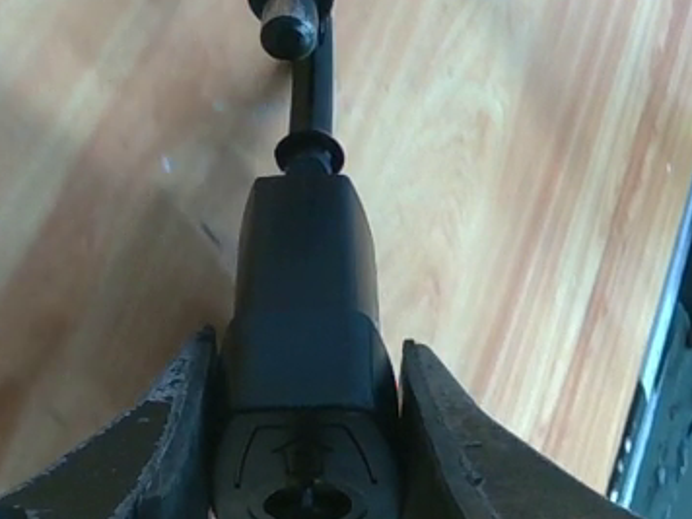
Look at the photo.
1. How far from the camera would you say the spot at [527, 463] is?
Approximately 3.5 in.
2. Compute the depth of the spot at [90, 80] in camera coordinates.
Looks like 5.4 in.
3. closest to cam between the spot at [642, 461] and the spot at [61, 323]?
The spot at [61, 323], I think.
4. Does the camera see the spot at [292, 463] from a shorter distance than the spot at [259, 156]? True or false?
true
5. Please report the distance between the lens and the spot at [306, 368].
4.7 in.
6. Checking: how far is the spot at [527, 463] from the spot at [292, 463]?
~1.5 in
